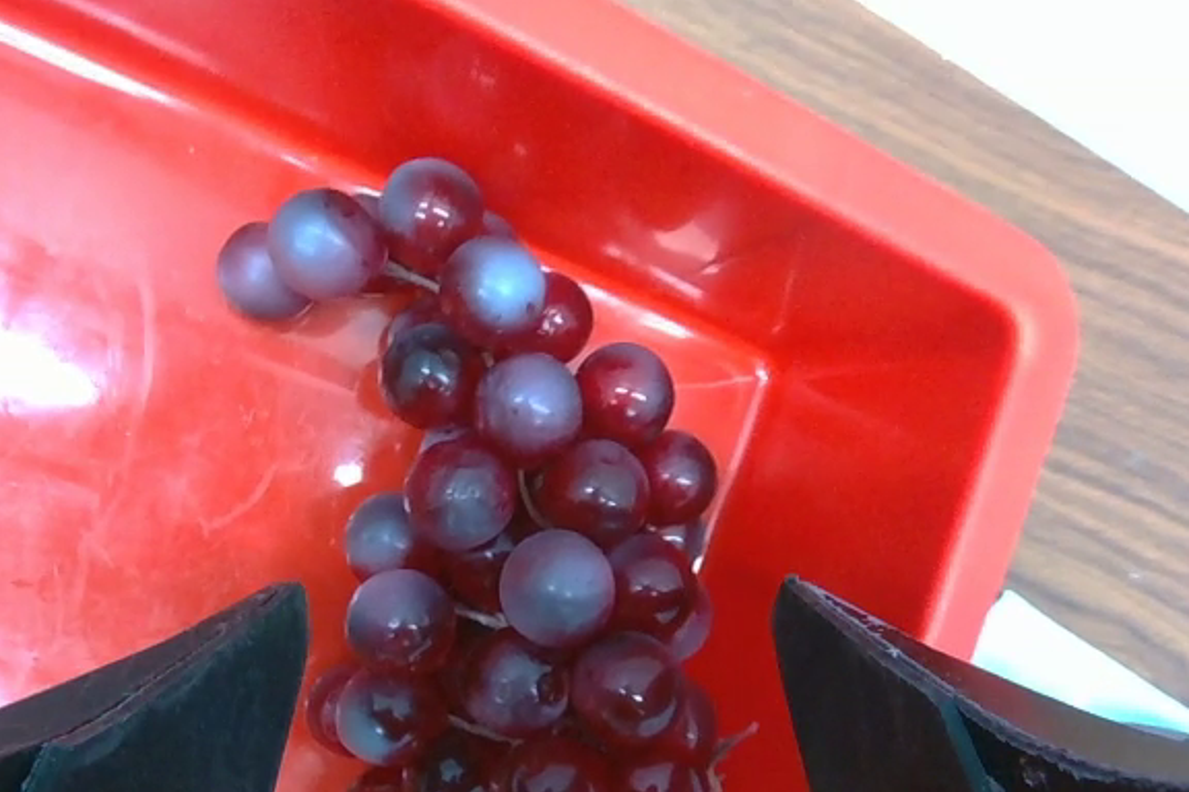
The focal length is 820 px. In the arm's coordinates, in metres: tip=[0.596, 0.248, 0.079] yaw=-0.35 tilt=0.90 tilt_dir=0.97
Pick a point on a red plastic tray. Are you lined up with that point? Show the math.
Red plastic tray: pixel (104, 454)
Going straight down, the gripper lands at: (537, 597)
Gap right in the image: about -0.081 m
Gap up in the image: about 0.027 m
Image right, in the arm's axes = (cos(yaw), sin(yaw)) = (cos(-0.35), sin(-0.35)) = (0.939, -0.343)
Image up, in the arm's axes = (-sin(yaw), cos(yaw)) = (0.343, 0.939)
Move = gap right * image right + gap up * image up = -0.081 * (0.939, -0.343) + 0.027 * (0.343, 0.939) = (-0.067, 0.053) m
Goal = tip + move = (0.596, 0.248) + (-0.067, 0.053) = (0.529, 0.301) m
Distance to move = sqrt((-0.067)^2 + 0.053^2) = 0.085 m
Lined up (within 0.02 m)? 0.085 >= 0.02, so no
